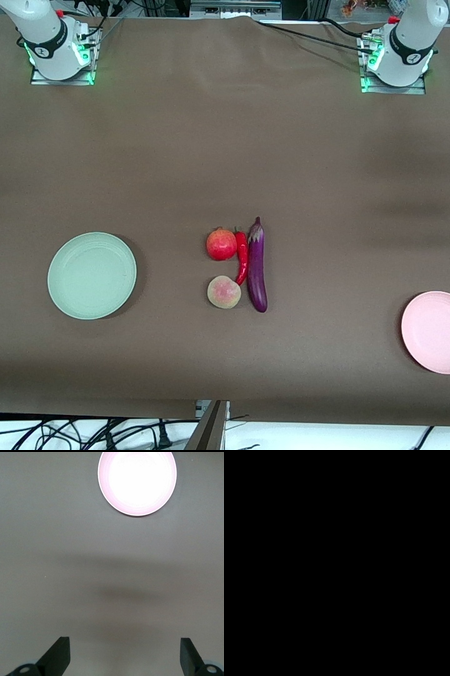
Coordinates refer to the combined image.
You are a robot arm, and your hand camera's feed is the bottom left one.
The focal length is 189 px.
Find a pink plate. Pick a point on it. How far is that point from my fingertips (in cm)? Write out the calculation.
Where the fingertips would meet: at (126, 641), depth ≈ 16.4 cm
Pink plate: at (137, 481), depth ≈ 48.8 cm
Forward = object depth − fingertip depth = 48.8 − 16.4 = 32.4 cm
Right of the fingertips ≈ 1.0 cm
Down from the fingertips ≈ -29.5 cm
Distance = √(forward² + right² + down²) = √(32.4² + 1.0² + (-29.5)²) = 43.8 cm
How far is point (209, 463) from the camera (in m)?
0.487
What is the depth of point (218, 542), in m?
0.532
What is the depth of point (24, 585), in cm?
55.0
